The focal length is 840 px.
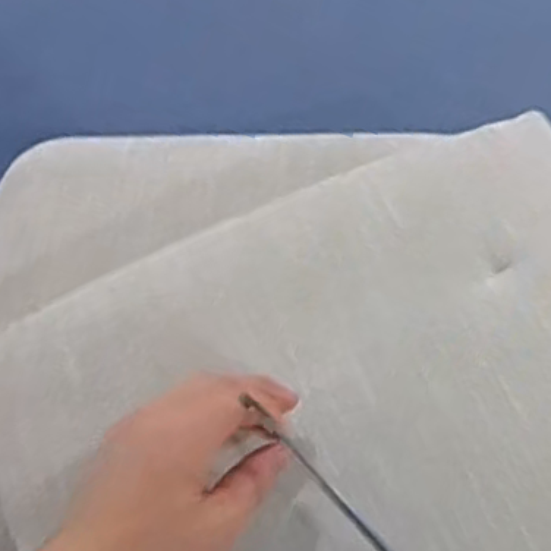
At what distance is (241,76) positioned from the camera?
37.24 inches

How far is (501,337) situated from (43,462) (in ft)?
0.967

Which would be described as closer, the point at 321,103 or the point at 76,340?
the point at 76,340

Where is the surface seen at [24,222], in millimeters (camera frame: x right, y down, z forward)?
(-187, -38, 672)

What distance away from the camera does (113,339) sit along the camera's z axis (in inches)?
21.52

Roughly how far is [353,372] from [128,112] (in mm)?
493

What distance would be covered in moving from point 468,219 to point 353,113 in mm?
387

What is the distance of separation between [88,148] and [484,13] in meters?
0.474

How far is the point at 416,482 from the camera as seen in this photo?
48.9 centimetres

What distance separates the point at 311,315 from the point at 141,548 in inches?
7.63

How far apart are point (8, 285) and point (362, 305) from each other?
0.274 meters

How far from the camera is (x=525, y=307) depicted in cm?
53.7

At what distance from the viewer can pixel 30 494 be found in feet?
1.693

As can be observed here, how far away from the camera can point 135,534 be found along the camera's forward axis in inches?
15.48

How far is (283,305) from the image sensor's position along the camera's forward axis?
53.7 cm

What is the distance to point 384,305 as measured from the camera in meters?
0.540

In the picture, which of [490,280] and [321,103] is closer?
[490,280]

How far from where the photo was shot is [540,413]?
503 millimetres

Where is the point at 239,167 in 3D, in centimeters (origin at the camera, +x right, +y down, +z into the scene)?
(-2.6, -8.2, 67.8)

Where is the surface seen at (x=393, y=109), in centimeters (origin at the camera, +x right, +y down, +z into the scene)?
(12.9, -17.8, 92.5)
